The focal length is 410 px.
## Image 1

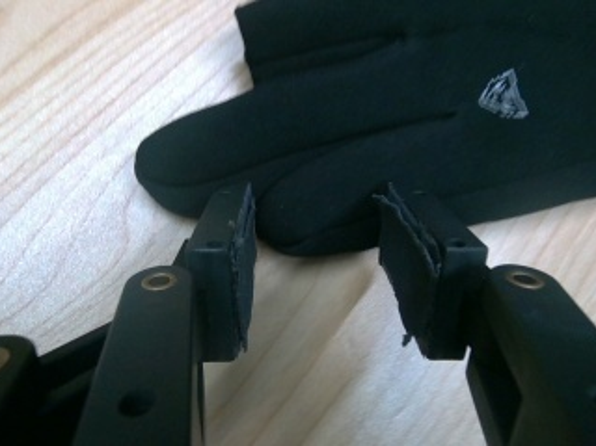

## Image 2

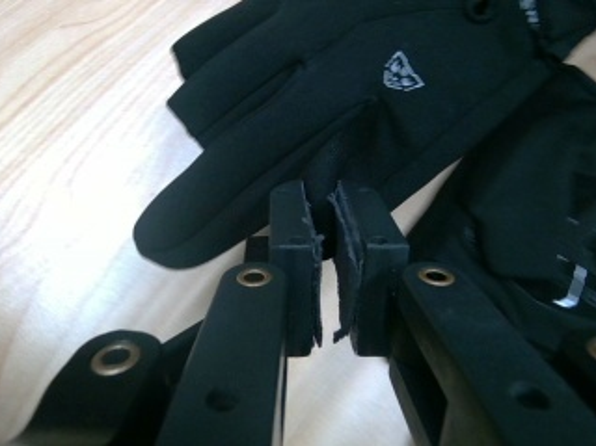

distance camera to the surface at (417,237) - 18 cm
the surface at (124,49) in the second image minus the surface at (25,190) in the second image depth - 3 cm
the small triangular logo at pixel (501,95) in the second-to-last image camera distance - 12 cm
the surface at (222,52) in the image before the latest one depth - 13 cm
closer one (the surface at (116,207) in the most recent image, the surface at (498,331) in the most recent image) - the surface at (498,331) in the most recent image
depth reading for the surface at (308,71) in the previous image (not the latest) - 11 cm
